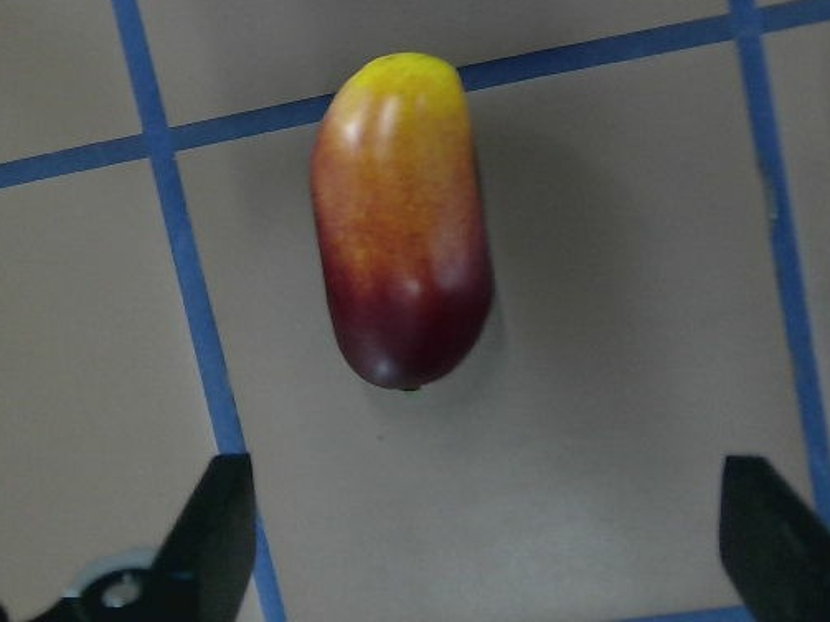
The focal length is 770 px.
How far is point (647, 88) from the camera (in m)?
0.296
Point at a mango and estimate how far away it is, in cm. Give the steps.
Location: (400, 230)
Endpoints: (377, 58), (423, 384)
Apparent size = √((423 - 377)² + (384 - 58)²) = 329 px
Actual size ≈ 11.6 cm
Depth = focal length × actual size / apparent size = 770 × 11.6 / 329 = 27.1 cm
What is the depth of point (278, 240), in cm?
30.7
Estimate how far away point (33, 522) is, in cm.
32.5
